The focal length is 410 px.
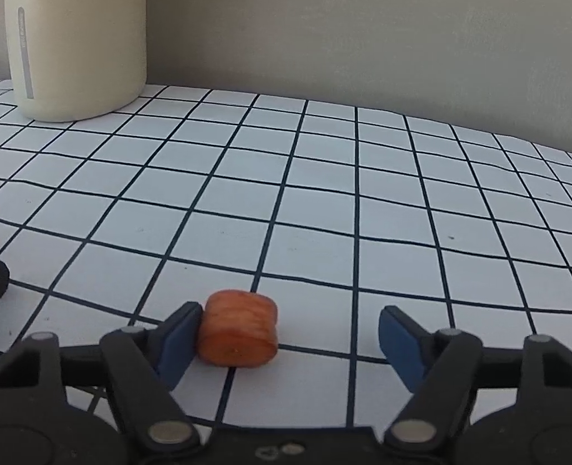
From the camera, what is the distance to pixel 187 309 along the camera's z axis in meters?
0.13

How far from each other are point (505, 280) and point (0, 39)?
1.956 ft

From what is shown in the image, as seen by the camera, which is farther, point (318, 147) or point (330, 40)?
point (330, 40)

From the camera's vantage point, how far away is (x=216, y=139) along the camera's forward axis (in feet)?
0.99

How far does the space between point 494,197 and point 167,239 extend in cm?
22.4

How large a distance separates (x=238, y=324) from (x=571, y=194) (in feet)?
1.03

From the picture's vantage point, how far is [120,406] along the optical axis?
6.4 cm

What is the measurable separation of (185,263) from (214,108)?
19.3cm

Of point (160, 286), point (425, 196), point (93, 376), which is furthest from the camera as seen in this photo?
point (425, 196)

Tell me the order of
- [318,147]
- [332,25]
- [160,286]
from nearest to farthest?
[160,286]
[318,147]
[332,25]

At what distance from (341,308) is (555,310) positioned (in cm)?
12.1

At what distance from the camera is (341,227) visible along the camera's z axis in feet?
0.76

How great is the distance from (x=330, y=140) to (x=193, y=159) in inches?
4.26

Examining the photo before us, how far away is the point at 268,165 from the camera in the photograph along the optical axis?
27.7 centimetres

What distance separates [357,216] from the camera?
9.44 inches

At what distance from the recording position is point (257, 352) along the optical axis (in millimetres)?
134

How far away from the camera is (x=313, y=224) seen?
230 millimetres

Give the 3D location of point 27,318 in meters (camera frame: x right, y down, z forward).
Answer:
(-0.116, 0.039, 0.157)

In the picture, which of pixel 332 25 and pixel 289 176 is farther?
pixel 332 25

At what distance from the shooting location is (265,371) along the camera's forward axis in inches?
6.09

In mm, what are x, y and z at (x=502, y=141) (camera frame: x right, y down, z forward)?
(210, -87, 357)

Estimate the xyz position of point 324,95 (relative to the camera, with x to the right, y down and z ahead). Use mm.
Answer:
(38, -137, 398)
